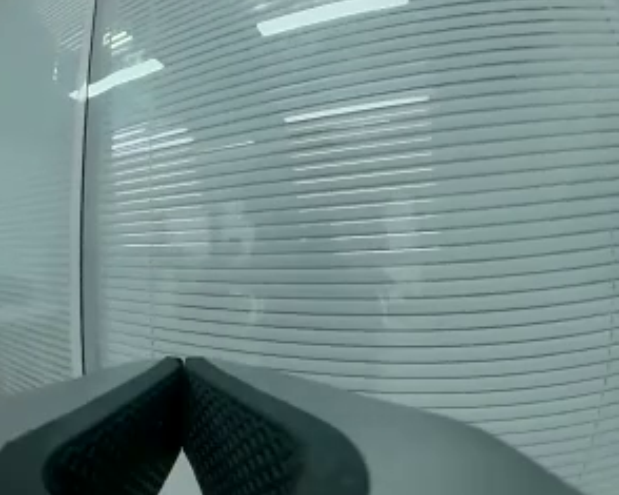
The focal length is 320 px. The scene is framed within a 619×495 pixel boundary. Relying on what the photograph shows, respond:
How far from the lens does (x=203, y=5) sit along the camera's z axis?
45.3 cm

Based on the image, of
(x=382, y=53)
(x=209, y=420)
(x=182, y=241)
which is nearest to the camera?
(x=209, y=420)

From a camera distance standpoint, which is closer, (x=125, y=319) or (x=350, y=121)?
(x=350, y=121)

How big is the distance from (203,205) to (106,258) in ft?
0.76

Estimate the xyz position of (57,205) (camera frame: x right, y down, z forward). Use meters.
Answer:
(-0.522, -0.074, 0.525)

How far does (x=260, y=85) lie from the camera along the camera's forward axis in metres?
0.45

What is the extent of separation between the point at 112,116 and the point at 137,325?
1.333 ft

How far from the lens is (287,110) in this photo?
44.5cm

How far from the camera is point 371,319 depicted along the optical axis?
1.449 ft

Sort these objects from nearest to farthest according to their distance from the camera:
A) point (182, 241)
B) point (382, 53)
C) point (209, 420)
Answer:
1. point (209, 420)
2. point (382, 53)
3. point (182, 241)

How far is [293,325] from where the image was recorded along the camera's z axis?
18.08 inches

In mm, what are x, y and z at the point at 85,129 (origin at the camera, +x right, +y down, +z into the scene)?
(-446, -236, 504)

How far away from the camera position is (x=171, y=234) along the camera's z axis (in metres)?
0.49

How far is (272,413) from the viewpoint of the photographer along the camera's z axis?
0.260ft

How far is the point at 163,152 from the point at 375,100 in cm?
34.9

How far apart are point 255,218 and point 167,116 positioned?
0.24 metres

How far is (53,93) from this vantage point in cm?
51.6

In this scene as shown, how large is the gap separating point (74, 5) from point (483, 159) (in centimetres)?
92.5

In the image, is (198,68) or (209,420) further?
(198,68)

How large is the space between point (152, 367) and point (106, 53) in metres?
0.69

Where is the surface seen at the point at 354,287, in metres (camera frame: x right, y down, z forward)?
(0.060, 0.053, 0.444)

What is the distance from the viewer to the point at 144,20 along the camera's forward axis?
0.47 meters
